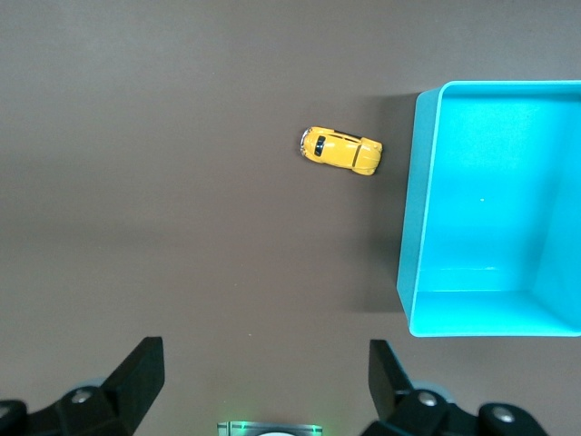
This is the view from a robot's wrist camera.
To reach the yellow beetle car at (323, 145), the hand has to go right.
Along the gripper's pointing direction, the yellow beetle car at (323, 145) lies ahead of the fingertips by 305mm.
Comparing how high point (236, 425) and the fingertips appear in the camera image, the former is lower.
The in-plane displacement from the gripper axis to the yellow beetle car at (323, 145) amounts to 53mm right and 120mm up.
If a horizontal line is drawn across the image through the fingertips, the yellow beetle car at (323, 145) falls above it.
